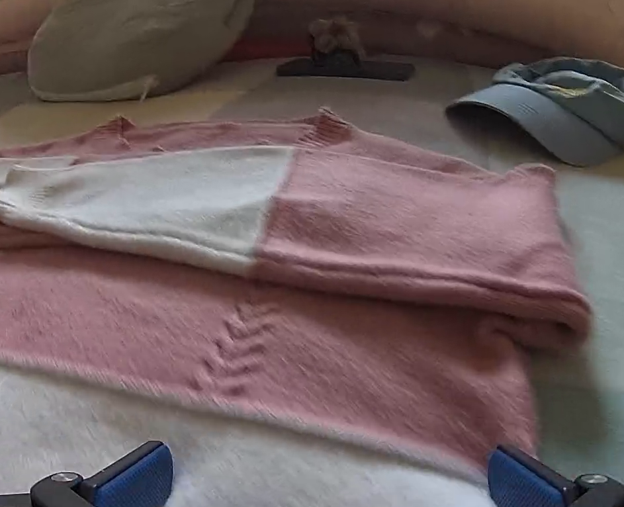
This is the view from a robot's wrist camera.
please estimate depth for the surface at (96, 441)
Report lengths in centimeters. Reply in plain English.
In camera coordinates, the surface at (96, 441) has a depth of 14.5 cm.
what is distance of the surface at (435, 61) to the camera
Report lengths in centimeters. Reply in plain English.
The camera is separated from the surface at (435, 61) by 66.0 cm.
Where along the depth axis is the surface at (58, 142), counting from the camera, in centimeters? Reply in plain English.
The surface at (58, 142) appears at a camera distance of 40.8 cm.
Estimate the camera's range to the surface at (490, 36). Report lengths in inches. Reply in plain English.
The surface at (490, 36) has a depth from the camera of 25.3 in.
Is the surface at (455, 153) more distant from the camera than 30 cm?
yes
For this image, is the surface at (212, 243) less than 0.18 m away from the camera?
no
